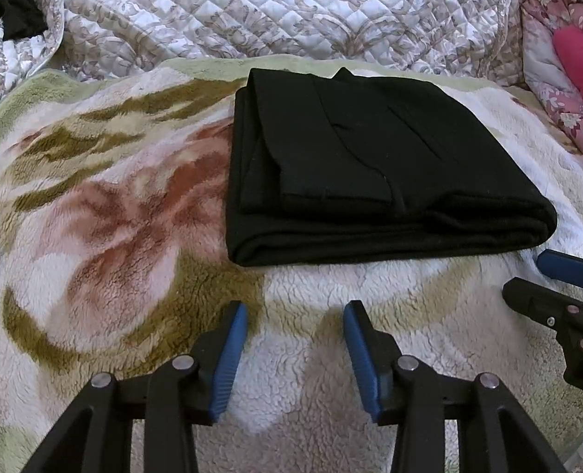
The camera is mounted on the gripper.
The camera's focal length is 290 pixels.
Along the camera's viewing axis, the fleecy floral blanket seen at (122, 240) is 0.157 m out.
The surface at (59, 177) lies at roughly 0.163 m from the camera.
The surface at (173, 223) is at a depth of 0.154 m.
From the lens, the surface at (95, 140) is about 0.193 m away.
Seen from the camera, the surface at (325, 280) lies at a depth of 0.130 m.
